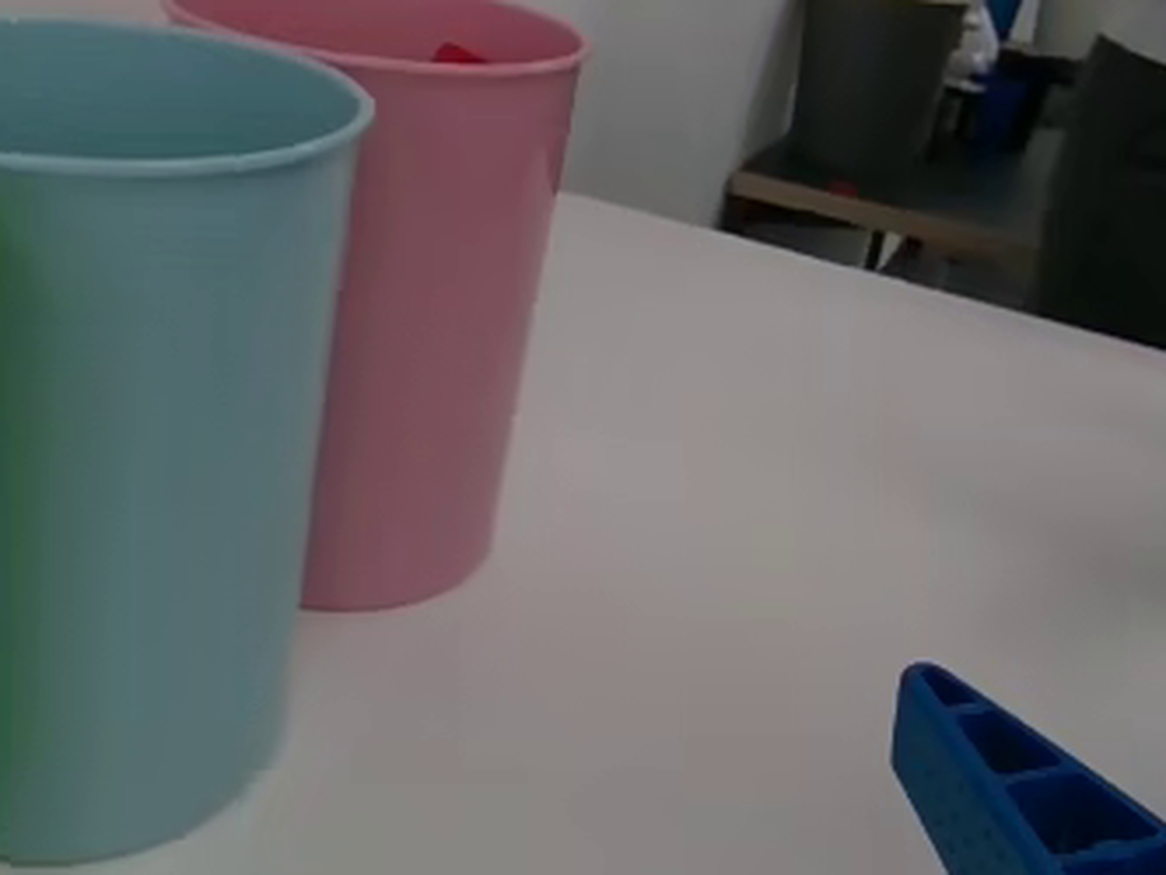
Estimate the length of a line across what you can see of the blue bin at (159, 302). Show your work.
Real size ≈ 26.0 cm
Edges: (56, 21), (251, 780)
Size in the image = sqrt((251 - 56)^2 + (780 - 21)^2) = 784 px
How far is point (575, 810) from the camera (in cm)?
46.2
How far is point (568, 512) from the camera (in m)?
0.642
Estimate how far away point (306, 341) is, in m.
0.391
